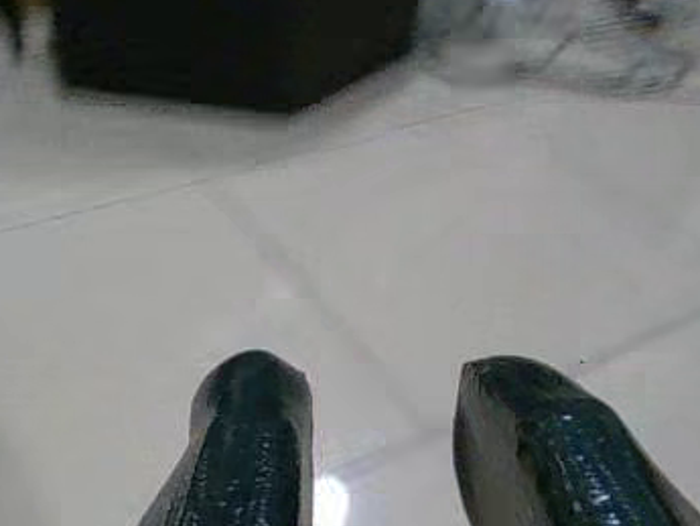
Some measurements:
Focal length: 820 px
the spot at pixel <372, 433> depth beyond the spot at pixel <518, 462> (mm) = 727
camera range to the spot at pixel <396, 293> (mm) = 940
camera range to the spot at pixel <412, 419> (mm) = 817
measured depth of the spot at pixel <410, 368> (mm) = 863
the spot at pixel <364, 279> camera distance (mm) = 956
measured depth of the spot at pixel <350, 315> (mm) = 912
